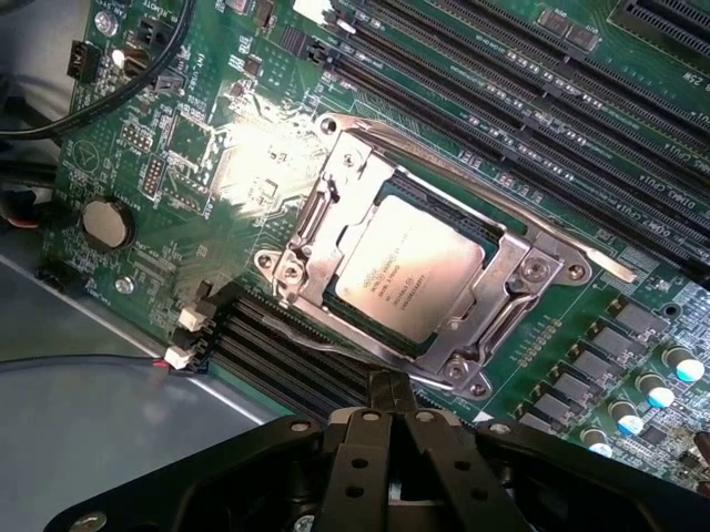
Operator: Is the point at (490,140) or the point at (134,256) the nearer one?
Robot: the point at (490,140)
Operator: Is the point at (707,343) or the point at (682,65) the nearer one?
Robot: the point at (682,65)
Operator: From this vantage point, how far off is the point at (430,210)?
Robot: around 14.3 centimetres
Operator: Does the cpu near (408,282) lie beyond 20 centimetres of the camera?
Robot: no
Operator: For the log: distance between the point at (682,65) and the cpu near (408,282)?
Robot: around 9.8 centimetres
Operator: Is the point at (93,74) at less than 8 centimetres from the camera?
Robot: no
Operator: Give the depth of the point at (432,336) relative to the camera.
Robot: around 15.6 centimetres
